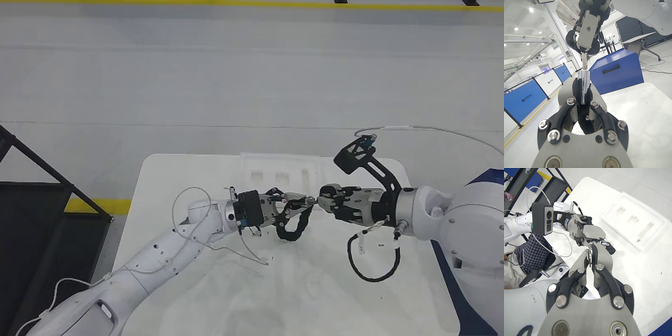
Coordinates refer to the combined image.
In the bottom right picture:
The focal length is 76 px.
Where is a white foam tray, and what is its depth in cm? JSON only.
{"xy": [646, 215], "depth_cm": 39.6}
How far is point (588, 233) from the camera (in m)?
0.17
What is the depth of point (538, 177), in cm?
142.2
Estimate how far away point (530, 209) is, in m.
1.02
